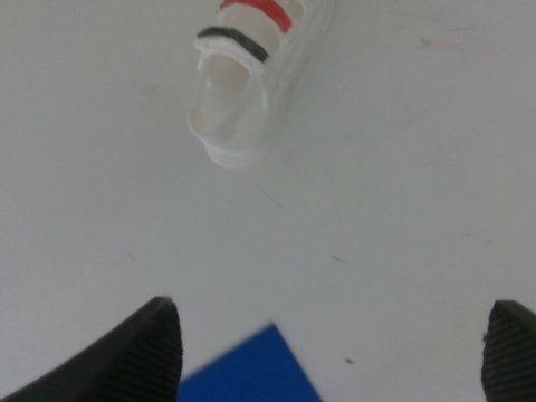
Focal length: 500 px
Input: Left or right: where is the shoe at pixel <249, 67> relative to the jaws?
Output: left
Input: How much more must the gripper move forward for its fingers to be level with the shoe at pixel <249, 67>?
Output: 16.7 centimeters
